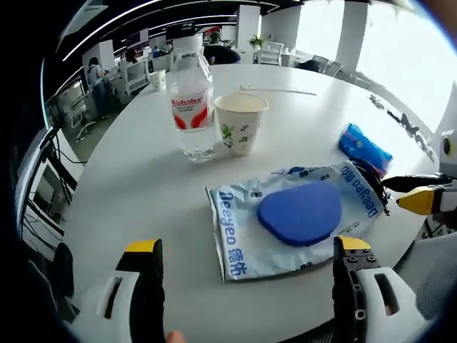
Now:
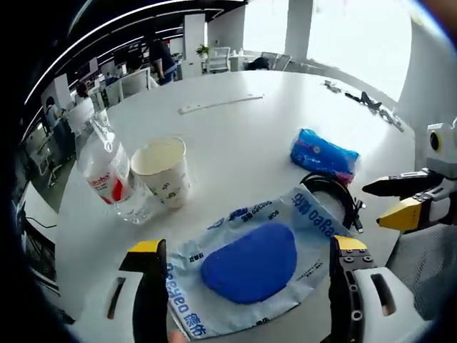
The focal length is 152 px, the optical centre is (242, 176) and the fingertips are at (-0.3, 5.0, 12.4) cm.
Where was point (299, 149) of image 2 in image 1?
[346, 140]
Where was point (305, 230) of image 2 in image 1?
[349, 194]
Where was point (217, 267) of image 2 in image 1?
[272, 207]
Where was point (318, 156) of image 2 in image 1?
[360, 150]
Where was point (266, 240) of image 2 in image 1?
[317, 194]
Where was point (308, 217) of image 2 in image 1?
[352, 184]
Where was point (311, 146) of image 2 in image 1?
[355, 140]
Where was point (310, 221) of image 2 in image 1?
[353, 188]
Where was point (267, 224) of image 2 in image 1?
[319, 182]
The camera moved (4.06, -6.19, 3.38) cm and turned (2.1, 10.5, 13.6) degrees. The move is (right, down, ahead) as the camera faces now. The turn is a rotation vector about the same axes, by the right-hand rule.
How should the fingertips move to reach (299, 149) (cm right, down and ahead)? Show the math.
Match in image 1: (346, 140)
Lens distortion: too large to triangulate
Estimated depth: about 26.6 cm
Right of the camera: about 10.7 cm
Down from the camera: about -5.0 cm
Offset = (right, down, depth) - fingertips = (10.7, -5.0, 26.6) - (-0.3, 5.0, 12.4) = (11.0, -10.0, 14.2) cm
Between the fingers? no
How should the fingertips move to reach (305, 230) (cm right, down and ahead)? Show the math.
Match in image 1: (349, 194)
Lens distortion: too large to triangulate
Estimated depth: about 15.8 cm
Right of the camera: about 7.4 cm
Down from the camera: about 6.3 cm
Offset = (right, down, depth) - fingertips = (7.4, 6.3, 15.8) - (-0.3, 5.0, 12.4) = (7.7, 1.3, 3.4) cm
Between the fingers? no
